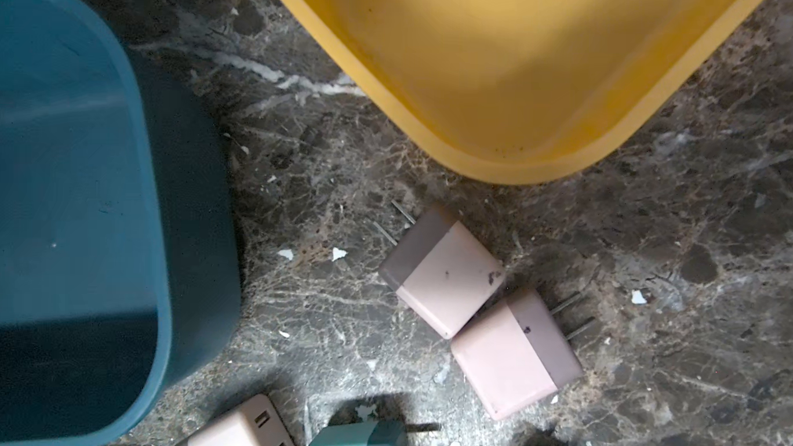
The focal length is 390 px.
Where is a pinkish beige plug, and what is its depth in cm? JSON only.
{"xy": [512, 352], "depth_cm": 16.9}
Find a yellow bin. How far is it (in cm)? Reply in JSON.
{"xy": [519, 26], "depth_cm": 18.3}
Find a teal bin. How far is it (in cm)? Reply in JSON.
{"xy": [52, 316], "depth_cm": 21.9}
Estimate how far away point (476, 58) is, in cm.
18.7
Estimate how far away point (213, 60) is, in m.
0.203
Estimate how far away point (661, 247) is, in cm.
18.4
